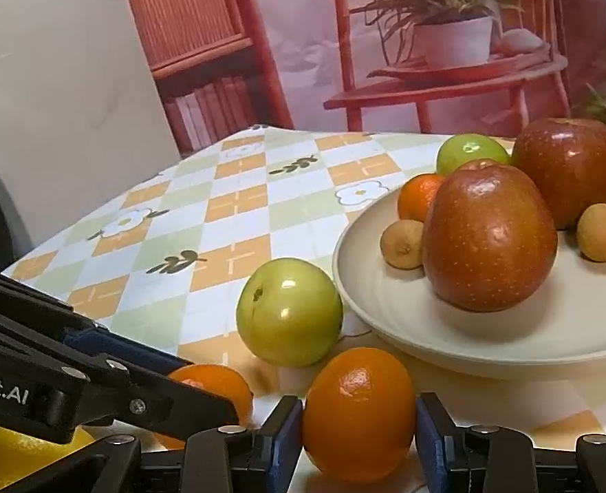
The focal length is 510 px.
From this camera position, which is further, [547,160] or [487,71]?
[487,71]

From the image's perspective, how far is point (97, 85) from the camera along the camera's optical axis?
1.141 metres

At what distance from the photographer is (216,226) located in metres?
0.404

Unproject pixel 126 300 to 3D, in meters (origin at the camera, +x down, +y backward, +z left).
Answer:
(0.035, -0.333, 0.120)

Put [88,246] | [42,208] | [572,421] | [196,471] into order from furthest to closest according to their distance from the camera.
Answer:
[42,208] → [88,246] → [572,421] → [196,471]

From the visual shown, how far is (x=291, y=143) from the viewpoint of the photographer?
0.567 meters

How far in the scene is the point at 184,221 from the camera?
43.1 cm

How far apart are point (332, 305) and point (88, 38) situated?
3.790ft

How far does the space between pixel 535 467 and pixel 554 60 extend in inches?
37.13

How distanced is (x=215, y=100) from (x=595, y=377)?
0.803m

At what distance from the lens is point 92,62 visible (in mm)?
1116

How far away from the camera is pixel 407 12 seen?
31.50 inches

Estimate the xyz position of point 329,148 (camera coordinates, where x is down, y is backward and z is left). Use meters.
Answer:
(-0.098, -0.510, -0.026)

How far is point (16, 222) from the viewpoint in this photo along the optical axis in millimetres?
1279

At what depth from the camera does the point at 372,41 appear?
826mm

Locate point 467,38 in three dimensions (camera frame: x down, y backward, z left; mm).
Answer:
(-371, -817, -278)

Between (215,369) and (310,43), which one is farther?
(310,43)

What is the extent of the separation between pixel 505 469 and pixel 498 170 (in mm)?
150

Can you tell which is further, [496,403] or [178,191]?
[178,191]

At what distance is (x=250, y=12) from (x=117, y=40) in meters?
0.474

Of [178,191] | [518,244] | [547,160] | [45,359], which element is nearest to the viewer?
[45,359]

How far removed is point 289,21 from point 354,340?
0.715m

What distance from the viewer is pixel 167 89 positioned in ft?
2.795
